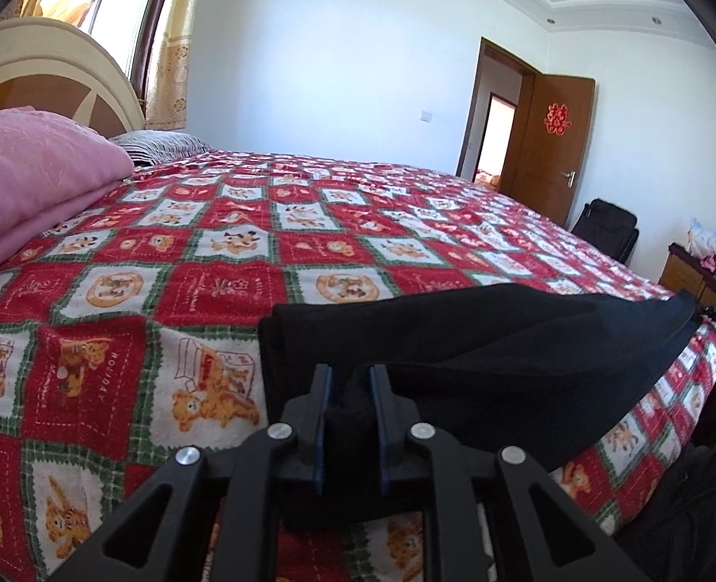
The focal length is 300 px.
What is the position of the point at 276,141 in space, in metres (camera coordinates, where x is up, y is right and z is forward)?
(1.180, -0.629, 2.086)

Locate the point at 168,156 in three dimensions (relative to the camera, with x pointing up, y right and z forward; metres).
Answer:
(0.489, -0.671, 0.835)

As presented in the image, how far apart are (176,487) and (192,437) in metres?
0.077

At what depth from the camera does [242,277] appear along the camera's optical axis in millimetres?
232

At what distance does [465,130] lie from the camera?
7.981 ft

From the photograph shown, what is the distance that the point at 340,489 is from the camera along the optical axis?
3.38 inches

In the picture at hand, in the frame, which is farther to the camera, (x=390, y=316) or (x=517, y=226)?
(x=517, y=226)

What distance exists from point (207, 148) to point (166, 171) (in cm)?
69.8

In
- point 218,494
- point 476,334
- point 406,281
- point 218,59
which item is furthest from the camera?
point 218,59

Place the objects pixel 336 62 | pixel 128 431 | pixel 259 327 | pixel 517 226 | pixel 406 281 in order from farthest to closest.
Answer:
pixel 336 62 > pixel 517 226 > pixel 406 281 > pixel 259 327 > pixel 128 431

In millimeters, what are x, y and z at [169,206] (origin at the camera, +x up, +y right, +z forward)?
(133, -288, 381)

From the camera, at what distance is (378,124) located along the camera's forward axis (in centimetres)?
223.4

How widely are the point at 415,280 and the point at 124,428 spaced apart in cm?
25.9

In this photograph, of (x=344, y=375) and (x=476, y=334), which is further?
(x=476, y=334)

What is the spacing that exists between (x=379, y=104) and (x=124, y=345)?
257.1 centimetres

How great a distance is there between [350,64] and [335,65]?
0.410 feet

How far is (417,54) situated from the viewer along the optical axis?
1.944m

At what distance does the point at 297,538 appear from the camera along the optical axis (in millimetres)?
90

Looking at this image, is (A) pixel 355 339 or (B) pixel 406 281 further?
(B) pixel 406 281

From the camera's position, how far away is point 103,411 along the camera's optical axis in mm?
102

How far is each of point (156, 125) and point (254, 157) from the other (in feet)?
2.575

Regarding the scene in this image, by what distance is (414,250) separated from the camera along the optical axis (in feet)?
1.180

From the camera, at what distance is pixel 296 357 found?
0.458 ft
